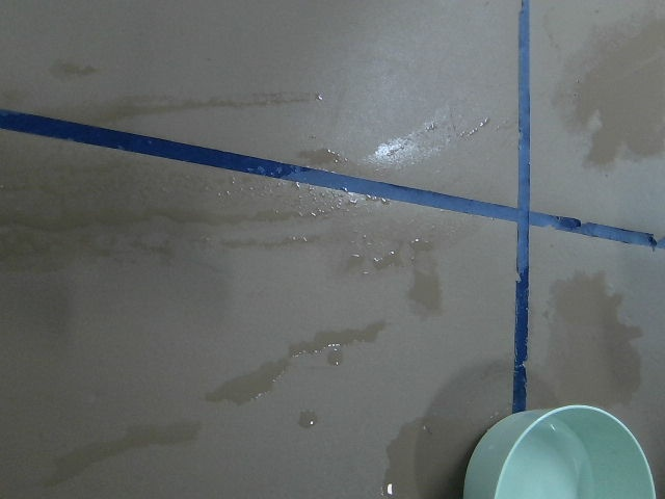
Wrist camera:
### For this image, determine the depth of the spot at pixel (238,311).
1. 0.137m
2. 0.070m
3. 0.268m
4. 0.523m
3

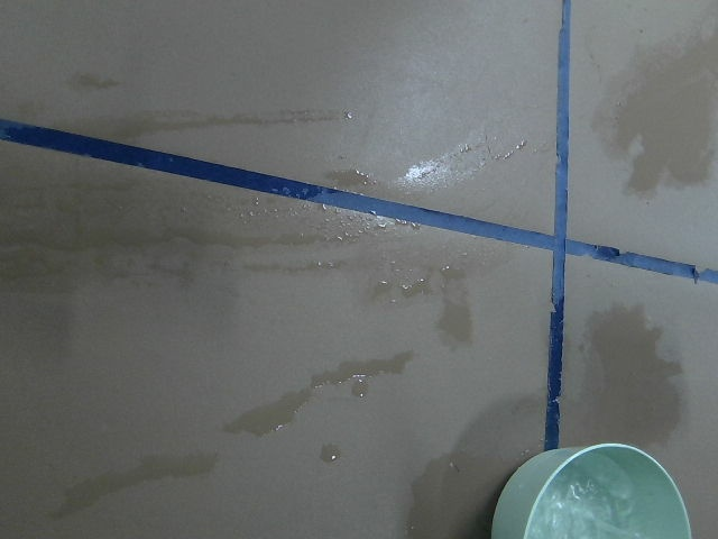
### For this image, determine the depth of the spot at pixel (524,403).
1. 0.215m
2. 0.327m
2

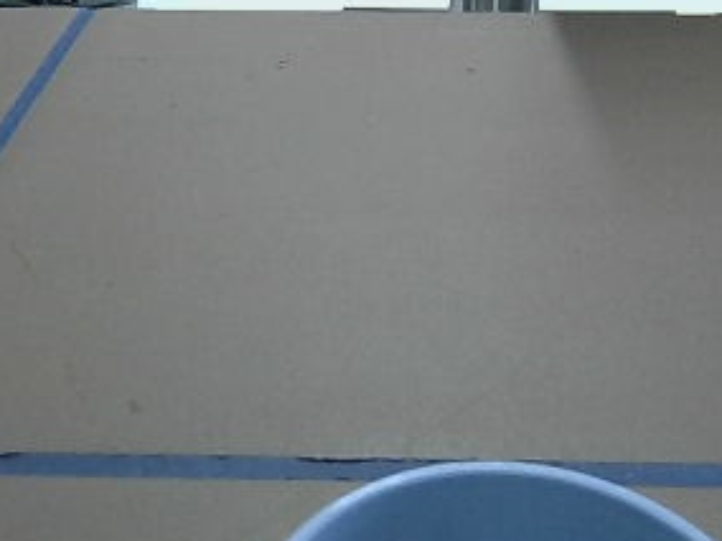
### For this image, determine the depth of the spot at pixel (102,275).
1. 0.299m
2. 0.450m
2

